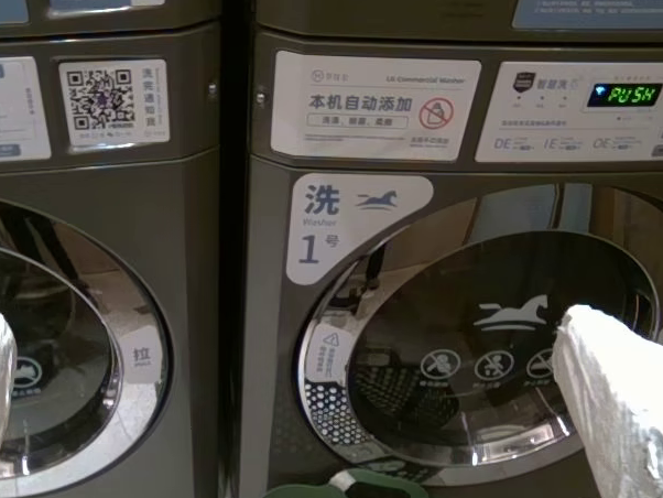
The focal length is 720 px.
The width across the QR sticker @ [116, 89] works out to 3.9 inches.
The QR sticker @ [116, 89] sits 27.5 inches from the camera.
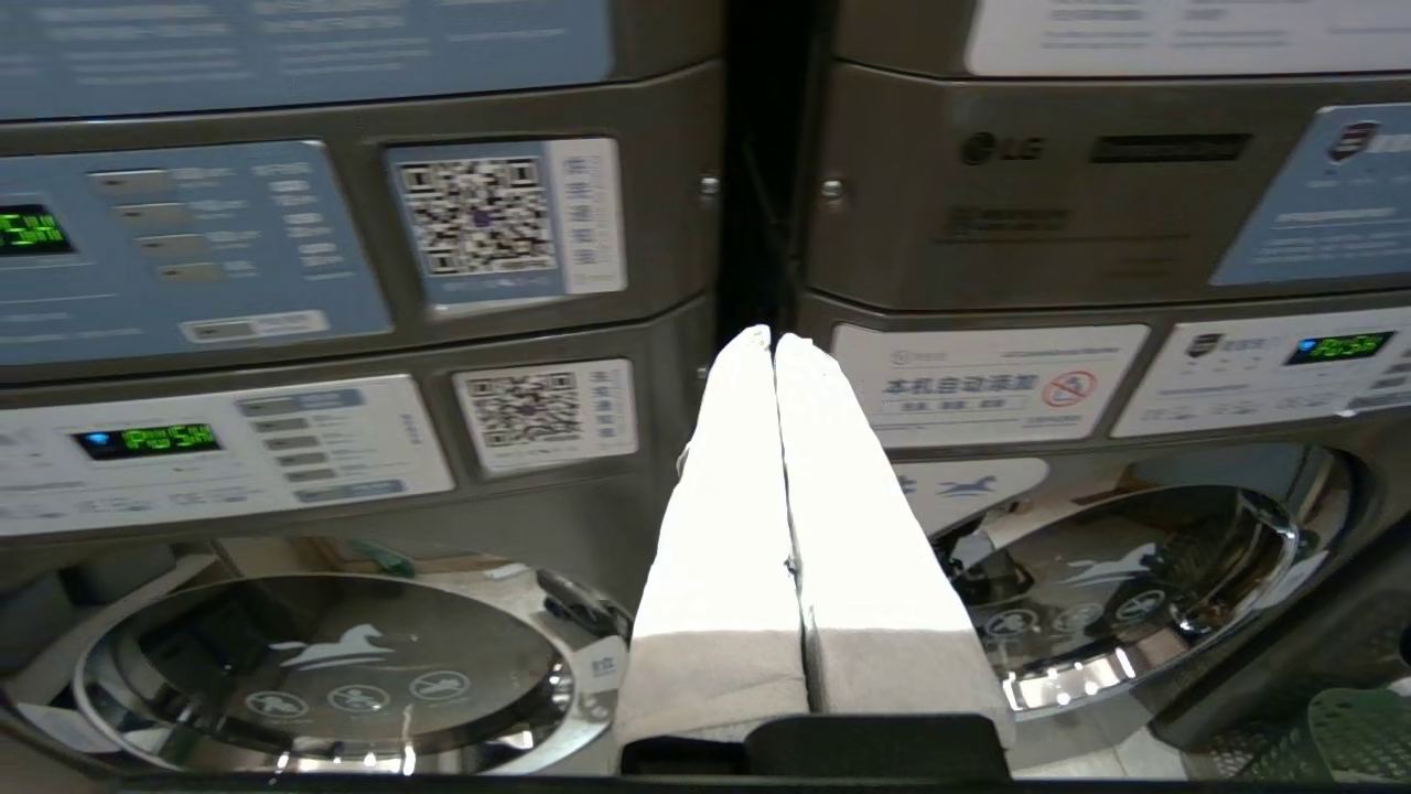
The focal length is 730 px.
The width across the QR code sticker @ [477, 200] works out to 2.5 inches.
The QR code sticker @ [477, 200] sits 13.2 inches from the camera.
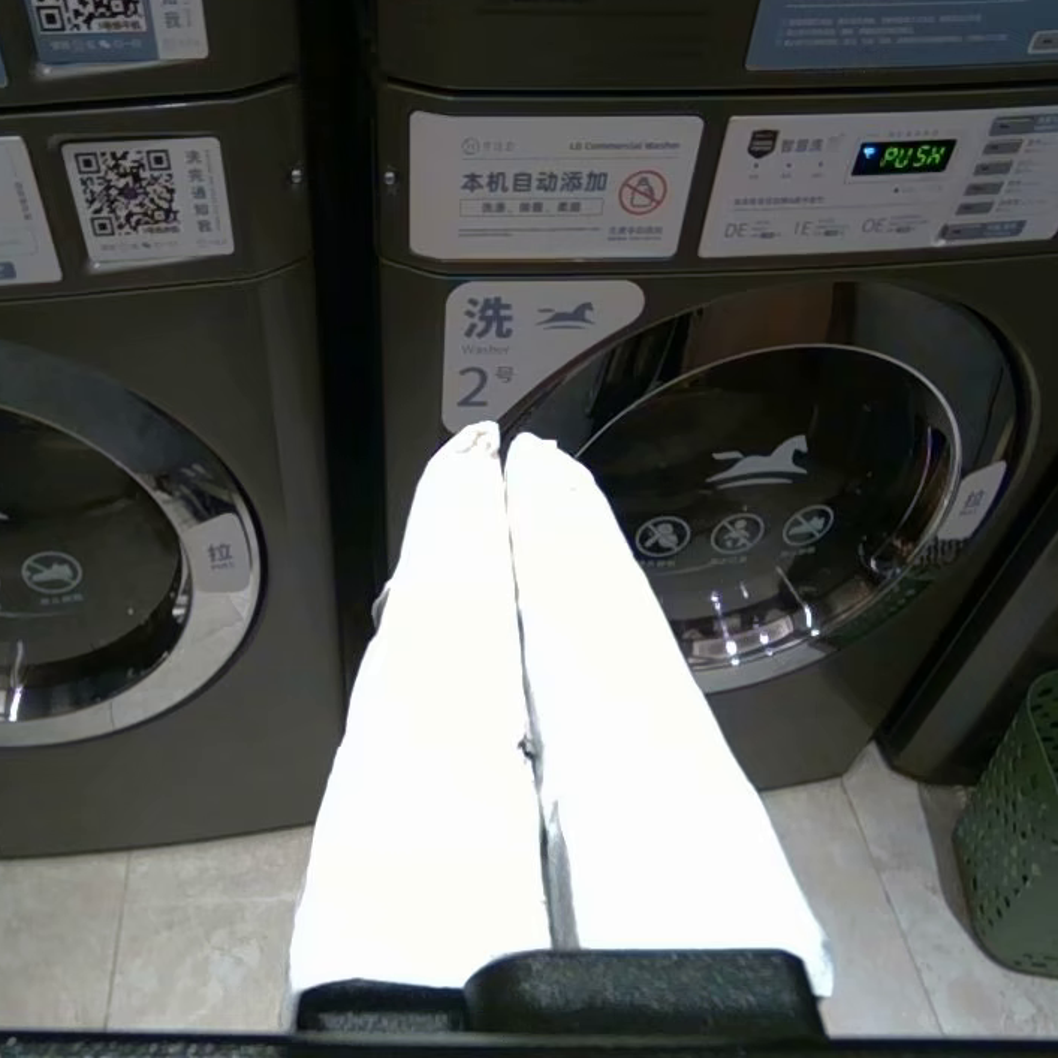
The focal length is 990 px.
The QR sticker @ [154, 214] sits 26.6 inches from the camera.
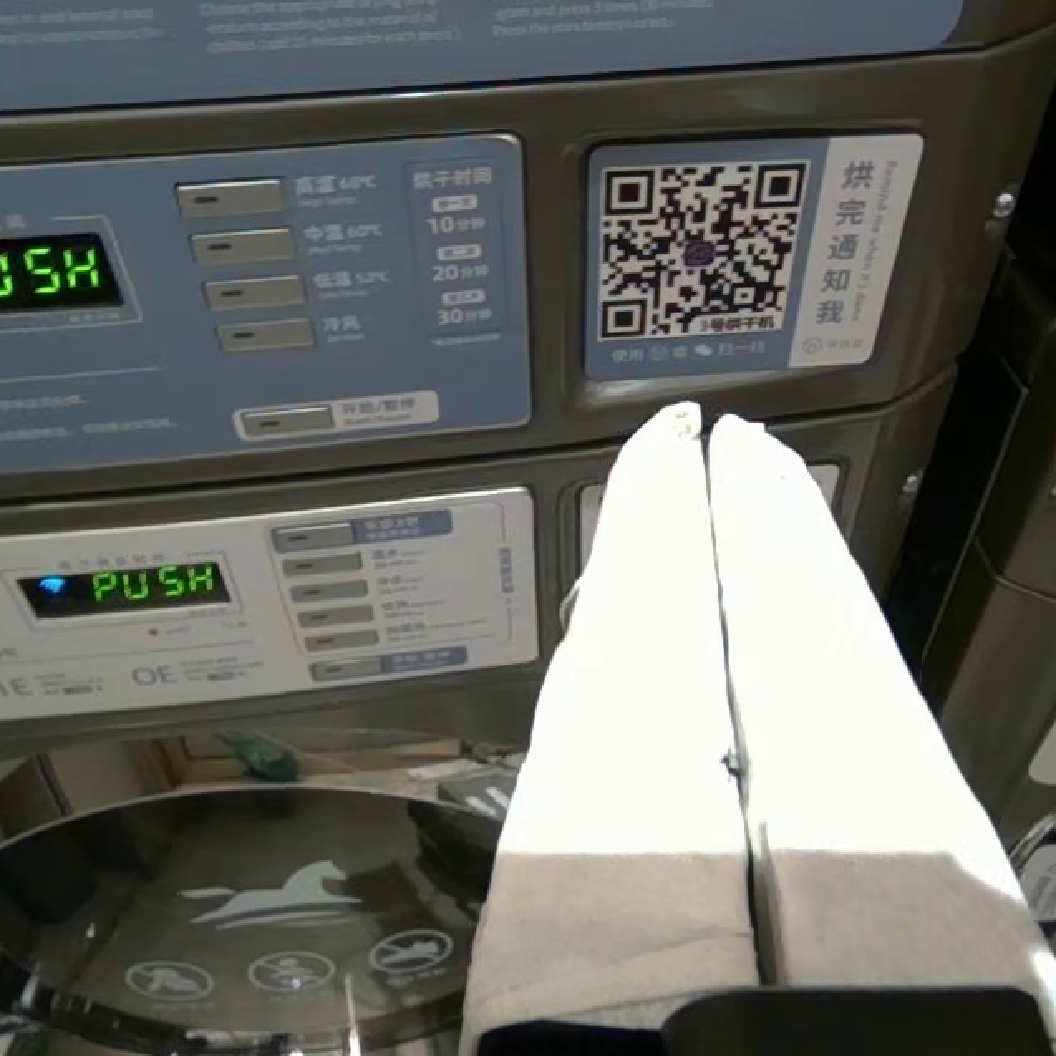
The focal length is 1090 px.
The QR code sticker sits 13.0 inches from the camera.
